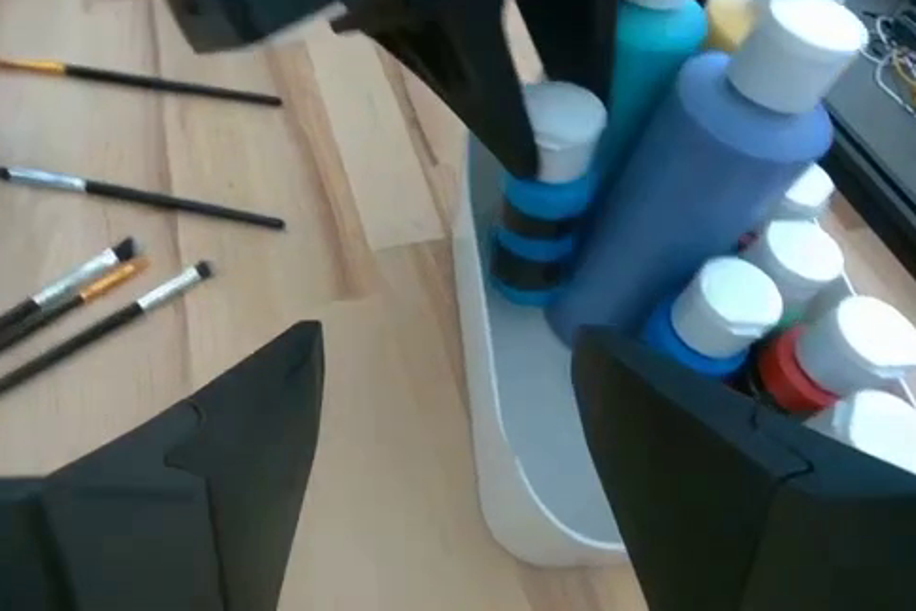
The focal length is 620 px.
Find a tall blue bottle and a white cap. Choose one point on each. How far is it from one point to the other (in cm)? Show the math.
Tall blue bottle: pixel (739, 135), depth ≈ 17.9 cm
White cap: pixel (790, 61), depth ≈ 16.6 cm
Gap across the image ≈ 1.8 cm
Depth gap = 17.9 - 16.6 = 1.3 cm
Total distance = √(gap across the image² + depth gap²) = √(1.8² + 1.3²) = 2.2 cm
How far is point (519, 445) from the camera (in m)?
0.27
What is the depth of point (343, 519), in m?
0.24
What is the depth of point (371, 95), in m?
0.38
